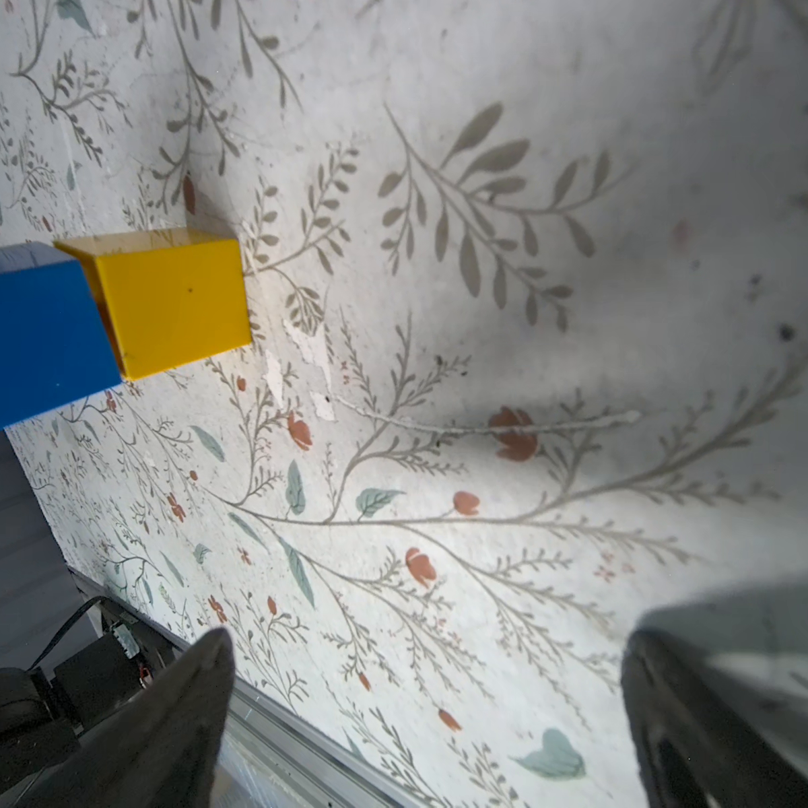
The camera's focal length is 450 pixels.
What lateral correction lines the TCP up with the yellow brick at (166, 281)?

left 7.5 cm

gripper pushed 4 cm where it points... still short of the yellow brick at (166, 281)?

yes

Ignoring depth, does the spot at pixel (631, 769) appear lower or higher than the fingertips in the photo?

lower

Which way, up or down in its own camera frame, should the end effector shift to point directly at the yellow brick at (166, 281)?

up

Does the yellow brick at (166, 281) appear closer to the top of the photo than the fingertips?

yes

